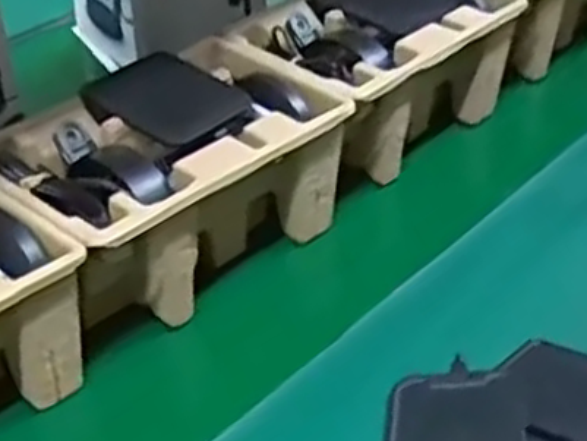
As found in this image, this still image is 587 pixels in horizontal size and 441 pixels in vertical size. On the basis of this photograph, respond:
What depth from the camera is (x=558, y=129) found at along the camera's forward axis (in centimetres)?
101.0

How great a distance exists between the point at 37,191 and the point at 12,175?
0.078 feet

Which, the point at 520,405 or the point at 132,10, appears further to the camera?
the point at 132,10

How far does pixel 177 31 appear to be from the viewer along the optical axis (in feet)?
3.067

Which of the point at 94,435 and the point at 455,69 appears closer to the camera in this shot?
the point at 94,435

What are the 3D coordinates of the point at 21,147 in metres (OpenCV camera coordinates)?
(-0.175, -0.047, 0.652)

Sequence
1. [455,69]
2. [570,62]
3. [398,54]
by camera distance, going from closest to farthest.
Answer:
1. [398,54]
2. [455,69]
3. [570,62]

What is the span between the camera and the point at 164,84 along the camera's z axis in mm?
714

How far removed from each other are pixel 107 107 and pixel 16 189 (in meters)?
0.106

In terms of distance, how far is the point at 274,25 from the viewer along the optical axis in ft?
2.610

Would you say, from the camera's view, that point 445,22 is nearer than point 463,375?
No

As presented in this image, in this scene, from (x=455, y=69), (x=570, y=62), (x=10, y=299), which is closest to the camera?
(x=10, y=299)

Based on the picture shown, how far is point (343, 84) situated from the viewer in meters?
0.706

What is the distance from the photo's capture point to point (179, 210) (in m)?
0.605

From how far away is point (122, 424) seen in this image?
658 millimetres

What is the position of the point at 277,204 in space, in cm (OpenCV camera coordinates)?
(-1.2, -1.2, 73.5)

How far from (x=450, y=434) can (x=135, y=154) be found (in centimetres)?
26.4

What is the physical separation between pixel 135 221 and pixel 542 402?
0.260 metres

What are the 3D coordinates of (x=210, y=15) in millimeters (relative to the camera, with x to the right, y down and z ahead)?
(-78, -191, 952)

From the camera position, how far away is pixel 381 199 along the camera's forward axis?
826mm

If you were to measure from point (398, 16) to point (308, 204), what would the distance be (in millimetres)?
186

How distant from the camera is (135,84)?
0.707 m

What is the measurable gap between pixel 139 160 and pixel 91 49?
39.5cm
